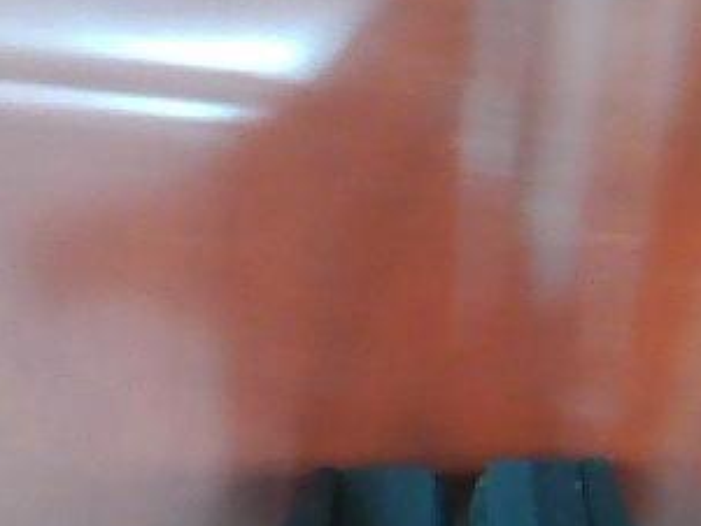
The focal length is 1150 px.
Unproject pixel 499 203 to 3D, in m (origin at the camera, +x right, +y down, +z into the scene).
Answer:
(0.015, -0.006, 0.112)

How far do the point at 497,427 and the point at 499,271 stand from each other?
0.053 feet

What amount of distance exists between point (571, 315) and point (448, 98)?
0.086 ft

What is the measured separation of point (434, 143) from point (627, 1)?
2.2 cm

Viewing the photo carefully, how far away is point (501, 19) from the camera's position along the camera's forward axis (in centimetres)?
10.6

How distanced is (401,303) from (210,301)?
0.063ft

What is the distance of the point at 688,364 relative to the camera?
12.6 cm

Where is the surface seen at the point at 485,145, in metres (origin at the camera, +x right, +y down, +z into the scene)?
(0.013, -0.011, 0.109)

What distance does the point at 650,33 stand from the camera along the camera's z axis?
4.18 inches

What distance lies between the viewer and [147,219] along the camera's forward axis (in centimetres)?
11.5

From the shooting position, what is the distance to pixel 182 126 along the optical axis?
0.11 m

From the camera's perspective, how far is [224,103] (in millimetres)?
111

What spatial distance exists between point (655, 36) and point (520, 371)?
3.6 cm

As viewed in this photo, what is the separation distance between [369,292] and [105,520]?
3.9cm

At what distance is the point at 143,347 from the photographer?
0.12 meters

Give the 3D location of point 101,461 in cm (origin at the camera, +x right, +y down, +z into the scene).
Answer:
(-2.6, 2.1, 12.6)

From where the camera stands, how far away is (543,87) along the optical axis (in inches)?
4.25

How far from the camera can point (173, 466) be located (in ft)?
0.41
